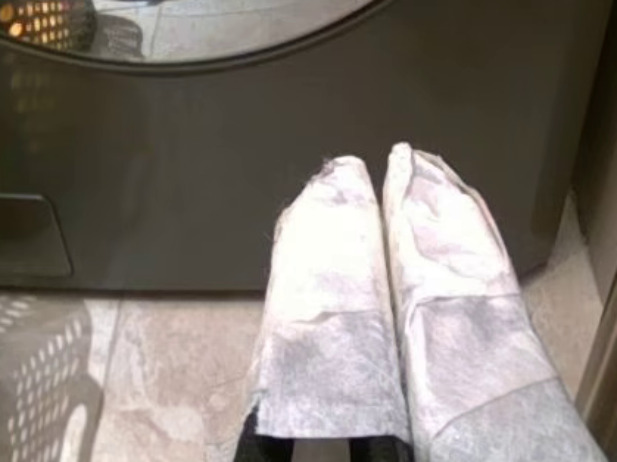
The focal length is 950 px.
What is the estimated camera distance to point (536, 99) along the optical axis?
2.463 ft

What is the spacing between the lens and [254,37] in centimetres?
69.1

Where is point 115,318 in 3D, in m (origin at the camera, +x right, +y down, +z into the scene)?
(-0.182, 0.083, 0.924)

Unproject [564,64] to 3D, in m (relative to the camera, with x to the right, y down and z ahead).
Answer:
(0.196, -0.127, 0.731)

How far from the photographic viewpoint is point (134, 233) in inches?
33.98

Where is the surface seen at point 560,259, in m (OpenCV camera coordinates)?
(0.251, 0.028, 0.951)

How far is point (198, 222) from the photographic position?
0.85m

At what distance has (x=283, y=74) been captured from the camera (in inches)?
28.61

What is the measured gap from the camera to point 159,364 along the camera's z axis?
0.89m

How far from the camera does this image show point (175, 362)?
0.89 m

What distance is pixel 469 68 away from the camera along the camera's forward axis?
2.383 feet

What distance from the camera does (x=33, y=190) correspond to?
0.83 m
